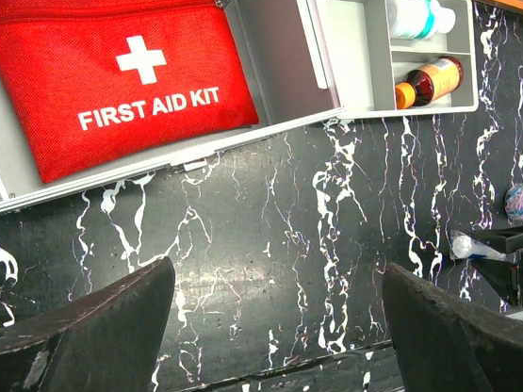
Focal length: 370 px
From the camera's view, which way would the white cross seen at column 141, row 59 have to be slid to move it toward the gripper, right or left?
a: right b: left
a
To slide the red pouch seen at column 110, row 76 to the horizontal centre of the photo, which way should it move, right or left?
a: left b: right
b
